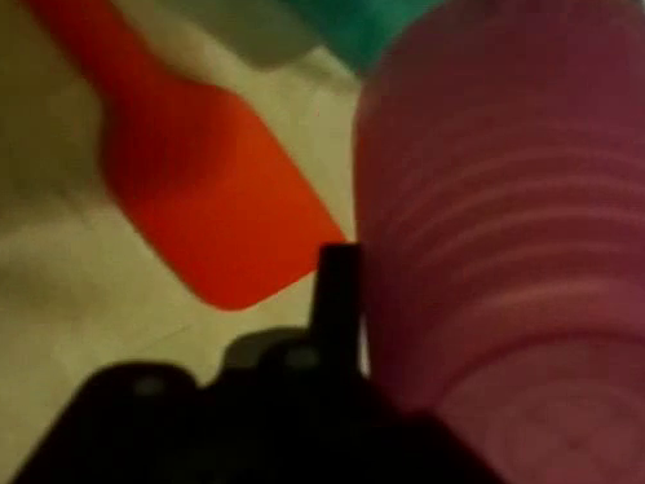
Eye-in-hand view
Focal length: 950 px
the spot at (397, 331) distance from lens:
14 cm
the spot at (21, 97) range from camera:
31 cm
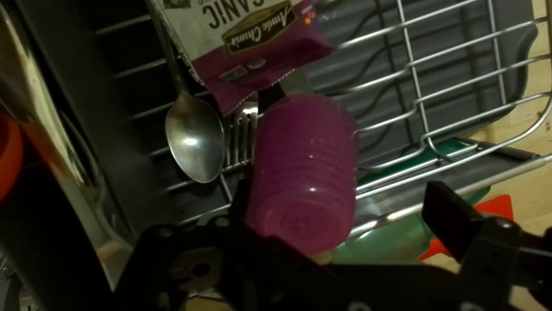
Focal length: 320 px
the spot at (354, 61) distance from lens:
27 cm
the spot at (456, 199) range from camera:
13 cm
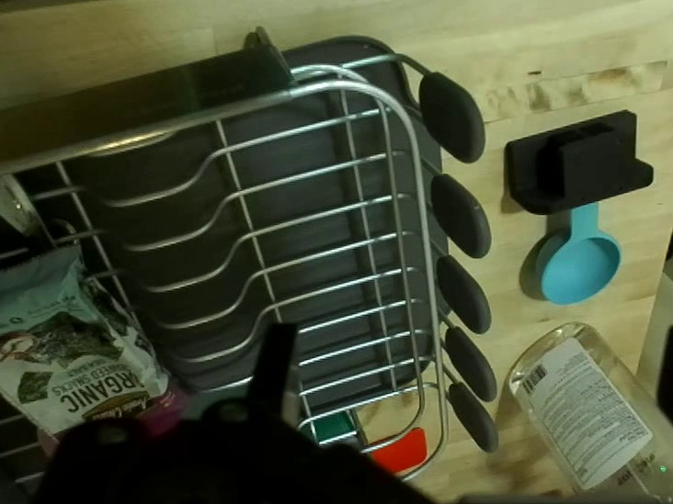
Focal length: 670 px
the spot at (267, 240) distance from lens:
45 cm
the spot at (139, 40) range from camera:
38 cm
